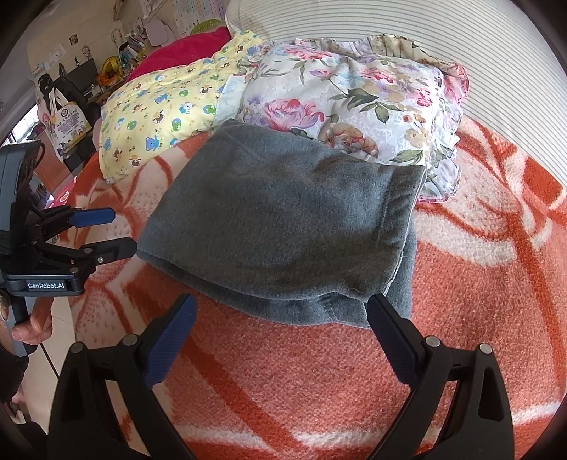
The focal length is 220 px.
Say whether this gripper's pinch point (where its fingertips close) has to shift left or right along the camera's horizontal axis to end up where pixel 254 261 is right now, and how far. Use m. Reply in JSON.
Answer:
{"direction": "left", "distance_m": 0.023}

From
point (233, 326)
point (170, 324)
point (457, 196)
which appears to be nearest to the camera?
point (170, 324)

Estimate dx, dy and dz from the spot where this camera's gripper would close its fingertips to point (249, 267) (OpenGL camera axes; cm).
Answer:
(-2.8, 0.7, -5.0)

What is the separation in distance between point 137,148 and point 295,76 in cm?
35.5

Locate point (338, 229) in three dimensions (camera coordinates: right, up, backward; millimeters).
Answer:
(49, 3, -183)

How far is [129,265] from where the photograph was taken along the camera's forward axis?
0.263 m

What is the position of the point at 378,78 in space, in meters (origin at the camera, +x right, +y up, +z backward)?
(0.153, 0.243, -0.254)

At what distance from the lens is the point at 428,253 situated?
19.5 cm

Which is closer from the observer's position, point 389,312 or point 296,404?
point 389,312

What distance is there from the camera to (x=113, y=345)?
19.9 centimetres

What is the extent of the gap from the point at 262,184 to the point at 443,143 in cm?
29.1

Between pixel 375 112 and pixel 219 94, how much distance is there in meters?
0.321

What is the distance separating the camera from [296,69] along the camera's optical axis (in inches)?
12.66

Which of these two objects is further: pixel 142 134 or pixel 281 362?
pixel 142 134

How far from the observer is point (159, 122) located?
361 millimetres

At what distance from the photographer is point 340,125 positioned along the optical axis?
28.1cm

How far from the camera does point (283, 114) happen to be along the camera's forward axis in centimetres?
33.4

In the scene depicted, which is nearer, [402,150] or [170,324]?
[170,324]

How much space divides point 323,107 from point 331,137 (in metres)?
0.058

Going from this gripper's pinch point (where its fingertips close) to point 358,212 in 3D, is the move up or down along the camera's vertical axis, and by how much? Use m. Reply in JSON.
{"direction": "up", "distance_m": 0.054}

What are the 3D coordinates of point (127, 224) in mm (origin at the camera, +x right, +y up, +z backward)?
(-278, 14, -321)

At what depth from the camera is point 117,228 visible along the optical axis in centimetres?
32.0

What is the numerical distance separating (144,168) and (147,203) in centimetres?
10.6

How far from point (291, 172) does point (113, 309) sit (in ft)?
0.991

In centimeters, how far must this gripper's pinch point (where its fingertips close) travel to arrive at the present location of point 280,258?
4.8

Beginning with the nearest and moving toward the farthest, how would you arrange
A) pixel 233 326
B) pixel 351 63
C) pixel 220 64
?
pixel 233 326
pixel 351 63
pixel 220 64

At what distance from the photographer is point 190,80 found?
0.412m
